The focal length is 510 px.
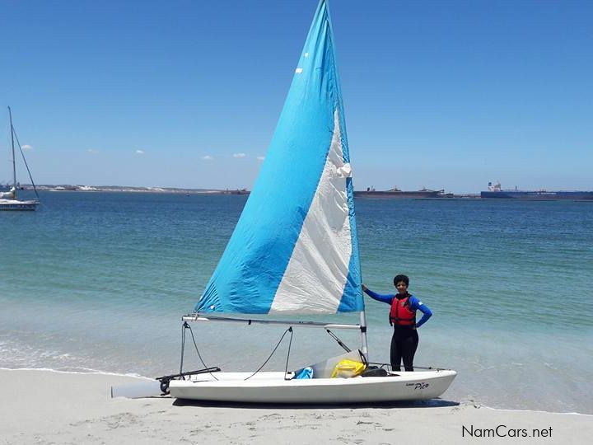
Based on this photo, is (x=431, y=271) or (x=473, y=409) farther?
(x=431, y=271)

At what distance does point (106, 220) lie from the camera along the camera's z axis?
49.0 metres

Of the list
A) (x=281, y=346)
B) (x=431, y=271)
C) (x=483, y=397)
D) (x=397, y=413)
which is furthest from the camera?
(x=431, y=271)

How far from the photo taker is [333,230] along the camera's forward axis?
19.6ft

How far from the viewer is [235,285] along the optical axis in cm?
600

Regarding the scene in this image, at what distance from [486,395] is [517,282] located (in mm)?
10593

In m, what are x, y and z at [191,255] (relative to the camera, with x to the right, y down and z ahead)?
(-4.61, 1.46, 22.36)

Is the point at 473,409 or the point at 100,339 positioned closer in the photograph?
the point at 473,409

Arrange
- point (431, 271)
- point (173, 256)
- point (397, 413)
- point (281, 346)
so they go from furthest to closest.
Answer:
point (173, 256) → point (431, 271) → point (281, 346) → point (397, 413)

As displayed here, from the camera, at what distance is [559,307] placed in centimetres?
1261

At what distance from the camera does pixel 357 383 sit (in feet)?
18.9

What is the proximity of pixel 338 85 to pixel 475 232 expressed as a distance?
35984 mm

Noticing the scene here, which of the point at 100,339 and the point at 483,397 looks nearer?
the point at 483,397

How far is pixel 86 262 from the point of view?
19344 mm

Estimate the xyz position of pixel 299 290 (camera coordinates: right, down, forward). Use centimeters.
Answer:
(3, 80, 597)

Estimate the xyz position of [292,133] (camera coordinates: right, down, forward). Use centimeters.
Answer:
(-4, -103, 595)

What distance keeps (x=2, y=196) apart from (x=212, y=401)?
215ft

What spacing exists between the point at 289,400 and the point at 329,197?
7.83 feet

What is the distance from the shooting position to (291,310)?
5.98 metres

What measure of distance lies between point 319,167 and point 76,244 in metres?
23.1

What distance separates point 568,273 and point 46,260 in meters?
19.4

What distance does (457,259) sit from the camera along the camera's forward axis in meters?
21.9

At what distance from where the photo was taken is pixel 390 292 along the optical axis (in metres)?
15.1
